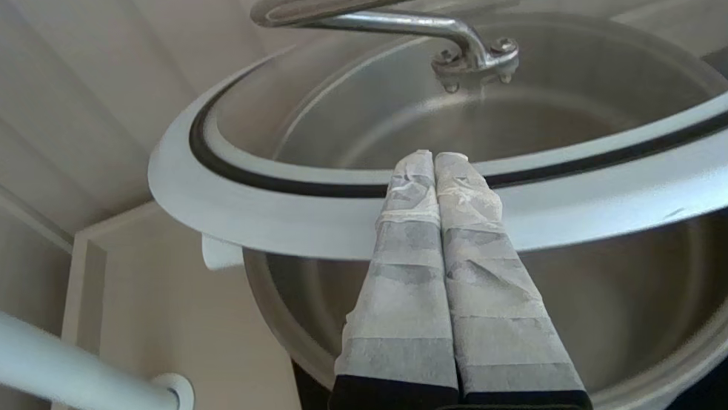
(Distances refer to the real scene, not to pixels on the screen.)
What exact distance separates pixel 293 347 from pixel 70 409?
9.31 inches

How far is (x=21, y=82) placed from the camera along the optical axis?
421 millimetres

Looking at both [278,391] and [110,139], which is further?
[110,139]

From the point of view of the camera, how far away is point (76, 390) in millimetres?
317

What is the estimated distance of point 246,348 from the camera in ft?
1.354

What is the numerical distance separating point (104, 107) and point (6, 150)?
96 millimetres

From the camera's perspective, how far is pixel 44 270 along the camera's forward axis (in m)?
0.500

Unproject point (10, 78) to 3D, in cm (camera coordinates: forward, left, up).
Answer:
(41.7, 29.2, 10.5)

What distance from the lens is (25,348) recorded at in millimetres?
283

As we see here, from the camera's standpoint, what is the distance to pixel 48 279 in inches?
19.60

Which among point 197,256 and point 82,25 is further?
point 197,256

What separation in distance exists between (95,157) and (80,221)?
0.086 m

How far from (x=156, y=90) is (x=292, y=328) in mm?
293

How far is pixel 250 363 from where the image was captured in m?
0.403

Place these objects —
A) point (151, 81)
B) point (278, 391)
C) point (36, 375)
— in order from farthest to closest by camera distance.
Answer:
1. point (151, 81)
2. point (278, 391)
3. point (36, 375)

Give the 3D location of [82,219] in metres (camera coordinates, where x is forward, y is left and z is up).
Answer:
(0.532, 0.297, -0.015)

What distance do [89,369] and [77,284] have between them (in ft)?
0.584

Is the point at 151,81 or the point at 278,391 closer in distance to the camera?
the point at 278,391

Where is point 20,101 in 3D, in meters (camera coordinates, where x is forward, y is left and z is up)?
(0.432, 0.294, 0.089)

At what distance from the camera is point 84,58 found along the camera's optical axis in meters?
0.422

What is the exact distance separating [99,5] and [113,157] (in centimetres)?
15.3

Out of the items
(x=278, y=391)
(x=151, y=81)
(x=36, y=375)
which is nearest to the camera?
(x=36, y=375)

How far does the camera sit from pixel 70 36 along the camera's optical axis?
40.7cm
